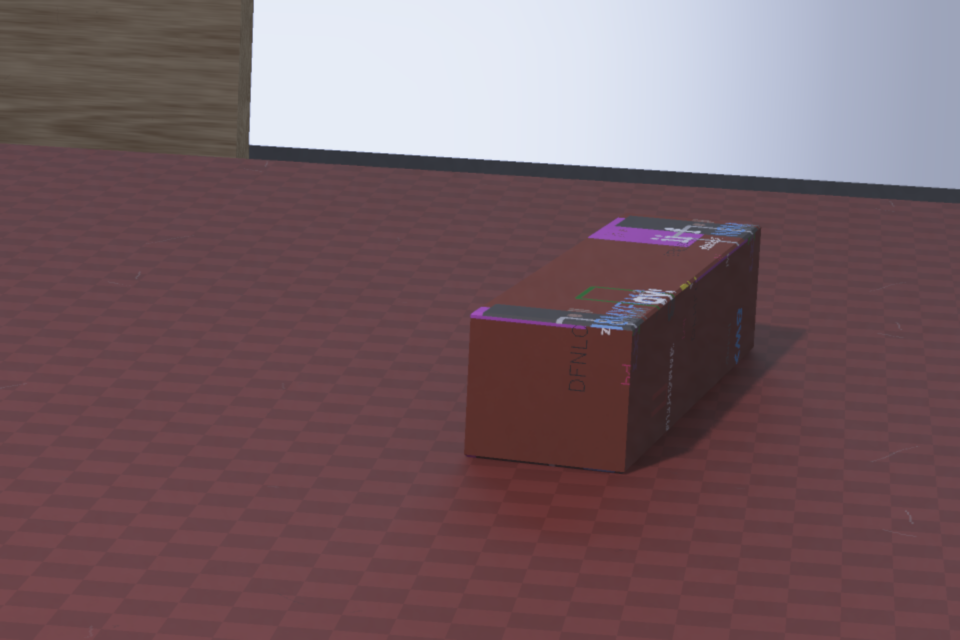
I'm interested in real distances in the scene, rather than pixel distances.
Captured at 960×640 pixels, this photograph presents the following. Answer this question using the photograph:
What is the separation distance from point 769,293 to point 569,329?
288 millimetres

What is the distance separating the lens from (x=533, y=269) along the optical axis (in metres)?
1.236

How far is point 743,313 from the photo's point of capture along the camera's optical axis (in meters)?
1.090

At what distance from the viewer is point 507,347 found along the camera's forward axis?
941mm

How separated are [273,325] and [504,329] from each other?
19.1 centimetres

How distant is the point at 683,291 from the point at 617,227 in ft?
0.323

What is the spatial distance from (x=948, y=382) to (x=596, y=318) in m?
0.180

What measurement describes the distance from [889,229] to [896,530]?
47.6 centimetres

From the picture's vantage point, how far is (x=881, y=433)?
3.292ft

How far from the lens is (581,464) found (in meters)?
0.941

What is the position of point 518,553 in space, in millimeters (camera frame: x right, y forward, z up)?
(10, 854, -58)

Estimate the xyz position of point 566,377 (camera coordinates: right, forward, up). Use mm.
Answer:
(24, 938, -16)

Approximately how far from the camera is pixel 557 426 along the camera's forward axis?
941mm

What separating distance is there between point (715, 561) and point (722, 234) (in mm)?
246

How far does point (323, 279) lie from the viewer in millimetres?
1199

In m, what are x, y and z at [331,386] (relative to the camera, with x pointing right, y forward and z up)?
(-0.045, 1.031, -0.020)

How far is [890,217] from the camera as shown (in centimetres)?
138.7

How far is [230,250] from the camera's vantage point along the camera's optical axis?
49.03 inches
